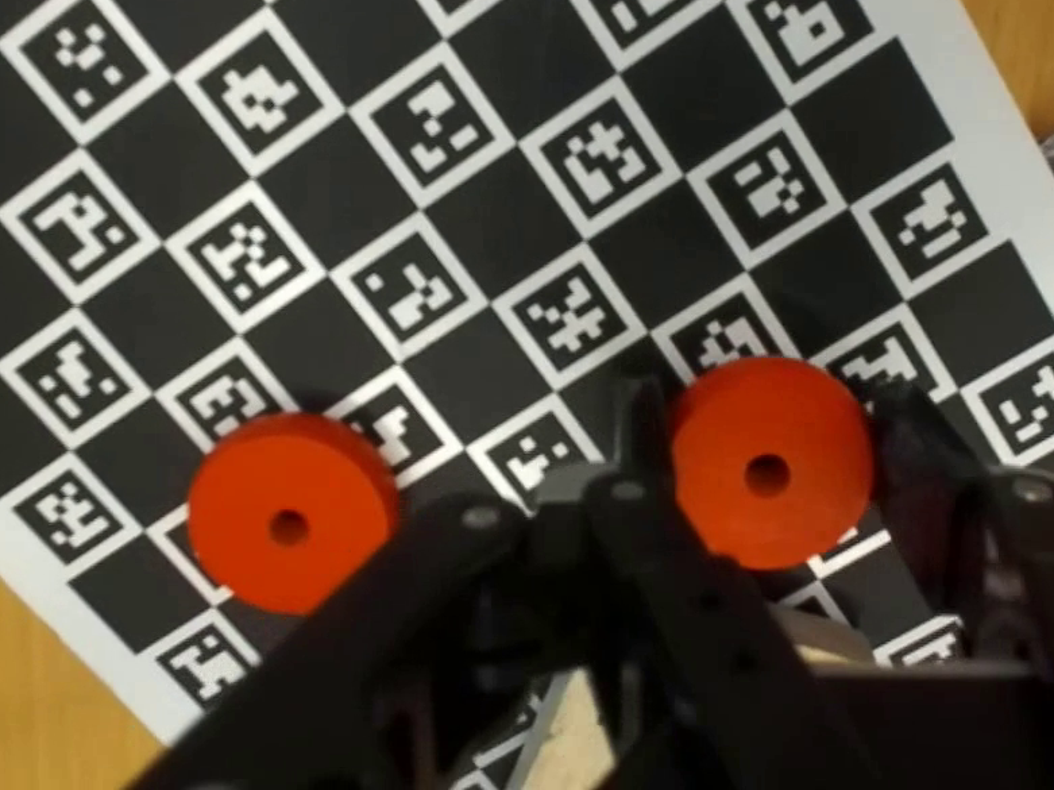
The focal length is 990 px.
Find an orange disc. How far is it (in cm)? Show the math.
Position in the image: (292, 504)
Edge pixels: (216, 579), (360, 434)
Span in pixels = sqrt((360 - 216)**2 + (579 - 434)**2) = 204 px
True span ~ 3.7 cm
Depth = focal length * true span / span in pixels = 990 * 3.7 / 204 = 18.0 cm
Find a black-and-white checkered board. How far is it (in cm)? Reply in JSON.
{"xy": [393, 123], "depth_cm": 16.2}
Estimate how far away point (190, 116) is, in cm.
16.2
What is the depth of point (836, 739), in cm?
7.6
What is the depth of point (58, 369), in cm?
17.5
